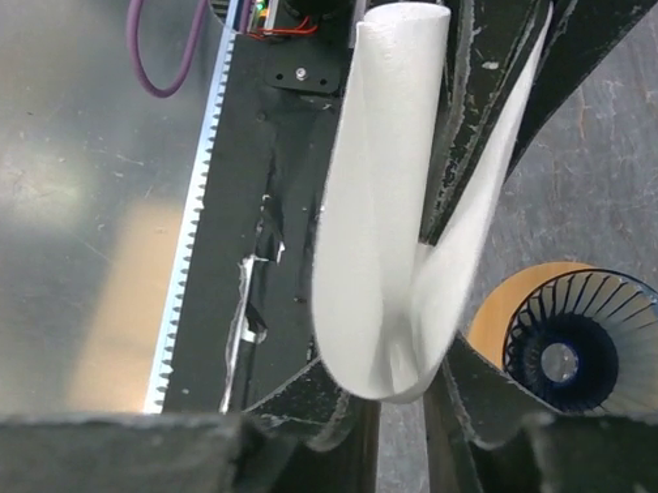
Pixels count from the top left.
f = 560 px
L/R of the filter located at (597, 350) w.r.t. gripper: right
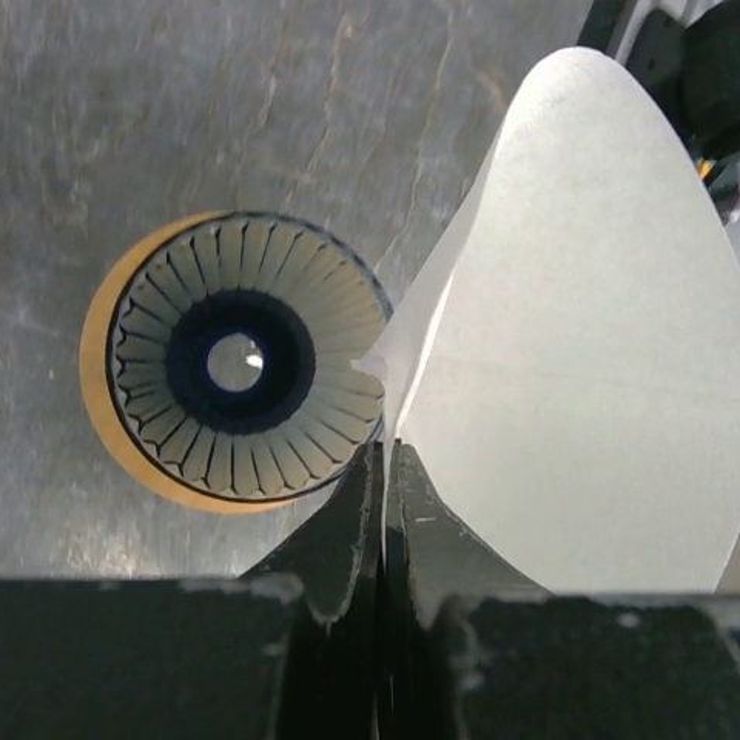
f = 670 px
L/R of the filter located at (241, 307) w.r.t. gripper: left
